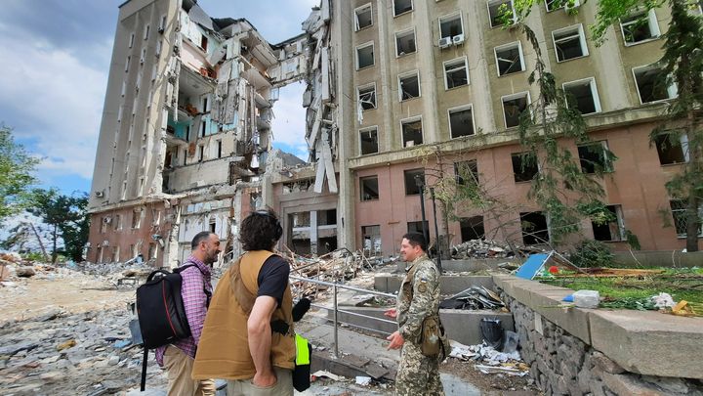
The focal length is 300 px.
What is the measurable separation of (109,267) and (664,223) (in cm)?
3319

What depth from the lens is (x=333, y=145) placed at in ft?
59.9

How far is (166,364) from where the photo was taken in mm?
2518

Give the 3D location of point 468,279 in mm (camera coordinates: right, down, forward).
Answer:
(2847, 1978, 7262)

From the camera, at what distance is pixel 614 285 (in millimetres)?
4176

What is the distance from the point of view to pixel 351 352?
4934mm

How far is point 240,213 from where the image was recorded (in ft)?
69.5

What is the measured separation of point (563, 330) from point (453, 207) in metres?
8.92

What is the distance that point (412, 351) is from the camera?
104 inches

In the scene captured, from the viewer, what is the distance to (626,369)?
1769 millimetres

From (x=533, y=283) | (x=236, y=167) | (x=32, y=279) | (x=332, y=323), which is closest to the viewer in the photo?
(x=533, y=283)

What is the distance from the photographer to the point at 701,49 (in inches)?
370

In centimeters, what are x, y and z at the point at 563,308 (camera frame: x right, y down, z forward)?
(186, 97, 261)

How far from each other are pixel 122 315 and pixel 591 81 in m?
20.9

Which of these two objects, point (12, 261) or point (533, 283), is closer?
point (533, 283)

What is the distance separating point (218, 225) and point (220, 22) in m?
23.2

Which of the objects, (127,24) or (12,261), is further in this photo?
(127,24)

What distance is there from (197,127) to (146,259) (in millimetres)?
13073

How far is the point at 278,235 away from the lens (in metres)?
2.05

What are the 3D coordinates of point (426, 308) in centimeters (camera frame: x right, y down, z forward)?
(65, 96, 259)

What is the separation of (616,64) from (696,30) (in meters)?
4.39

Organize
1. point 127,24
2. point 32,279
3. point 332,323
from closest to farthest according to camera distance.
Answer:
point 332,323 → point 32,279 → point 127,24

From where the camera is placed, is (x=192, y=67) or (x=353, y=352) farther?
(x=192, y=67)
